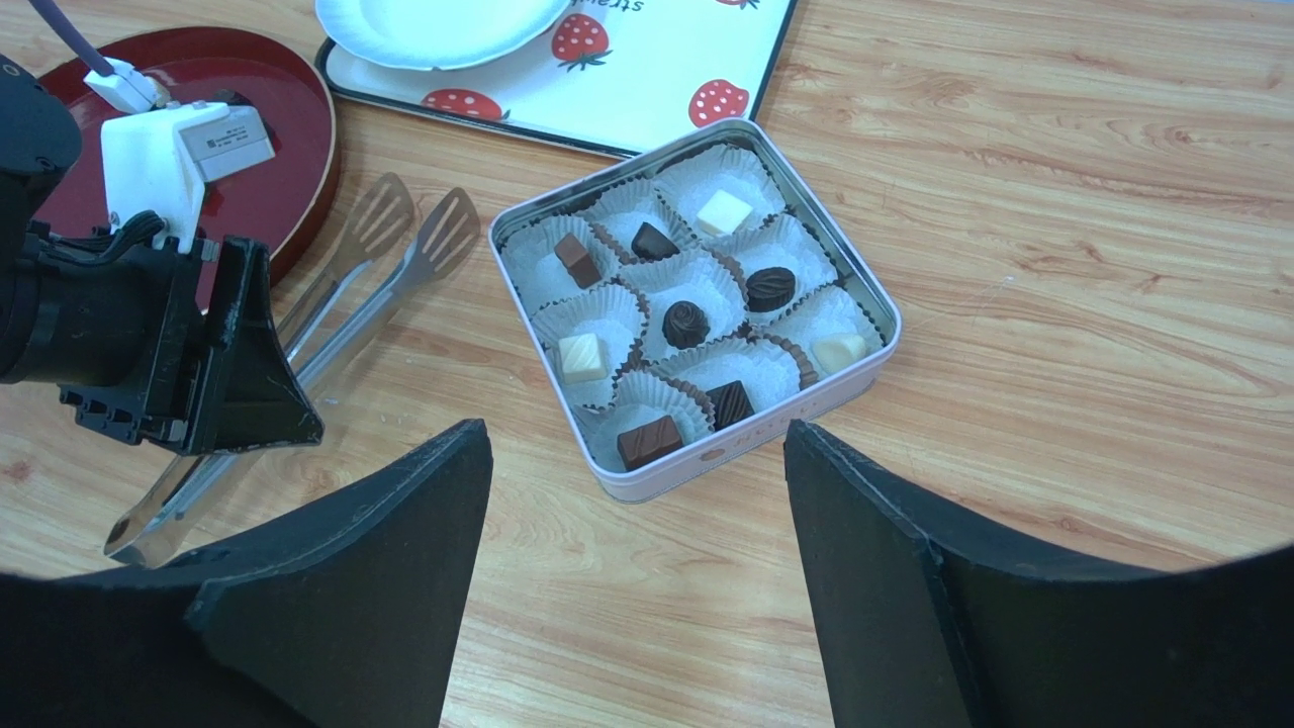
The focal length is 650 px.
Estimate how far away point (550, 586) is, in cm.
35.5
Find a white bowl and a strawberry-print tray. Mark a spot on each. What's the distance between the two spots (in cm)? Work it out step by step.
White bowl: pixel (406, 33), depth ≈ 52.0 cm
Strawberry-print tray: pixel (640, 69), depth ≈ 50.6 cm
Difference in the image plane ≈ 19.1 cm
Depth difference = 52.0 - 50.6 = 1.4 cm
Straight-line distance = sqrt(difference in the image plane^2 + depth difference^2) = sqrt(19.1^2 + 1.4^2) = 19.2 cm
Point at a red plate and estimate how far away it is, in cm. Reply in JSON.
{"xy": [267, 203], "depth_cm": 47.7}
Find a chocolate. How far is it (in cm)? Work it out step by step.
Position in the image: (649, 441)
Edge pixels: (621, 454), (677, 429)
Span in the image = sqrt((677 - 621)^2 + (454 - 429)^2) = 61 px
Actual span ≈ 3.4 cm
Distance = focal length * actual span / span in the image = 650 * 3.4 / 61 = 36.2 cm
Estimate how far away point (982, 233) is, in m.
0.428
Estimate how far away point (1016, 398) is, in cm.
38.0
